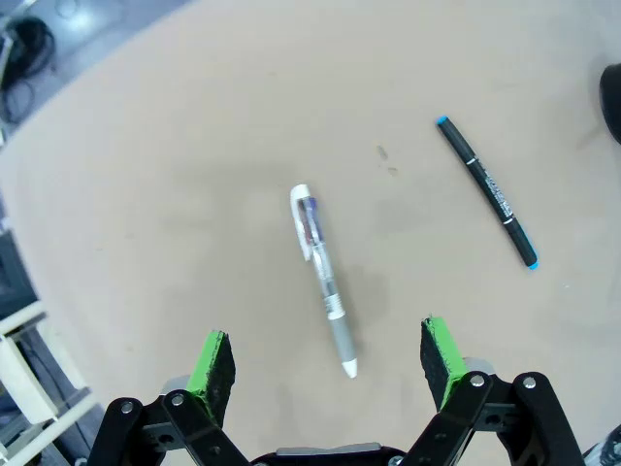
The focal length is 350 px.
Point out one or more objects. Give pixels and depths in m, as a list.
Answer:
- white pen (323, 282): 0.235 m

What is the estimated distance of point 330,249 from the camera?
238 mm

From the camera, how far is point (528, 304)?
0.240 meters

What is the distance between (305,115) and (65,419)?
1.232 meters

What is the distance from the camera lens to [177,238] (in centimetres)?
24.0

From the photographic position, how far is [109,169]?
0.768 feet

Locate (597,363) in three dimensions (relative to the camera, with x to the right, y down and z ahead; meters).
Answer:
(0.286, 0.125, 0.249)

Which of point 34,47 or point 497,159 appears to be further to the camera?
point 34,47

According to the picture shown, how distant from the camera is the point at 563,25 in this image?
0.668 ft

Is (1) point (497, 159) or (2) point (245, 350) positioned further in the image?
(2) point (245, 350)

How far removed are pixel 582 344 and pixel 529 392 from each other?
0.841 feet

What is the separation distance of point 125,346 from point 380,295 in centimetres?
20.9

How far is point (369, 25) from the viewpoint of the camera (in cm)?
21.5

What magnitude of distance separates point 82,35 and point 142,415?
5.169ft

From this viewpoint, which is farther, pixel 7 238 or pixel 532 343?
pixel 7 238

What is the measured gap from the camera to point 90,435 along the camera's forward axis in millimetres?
1352

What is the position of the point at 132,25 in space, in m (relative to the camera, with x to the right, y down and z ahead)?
(-0.677, -0.807, 1.048)

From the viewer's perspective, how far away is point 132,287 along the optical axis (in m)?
0.247
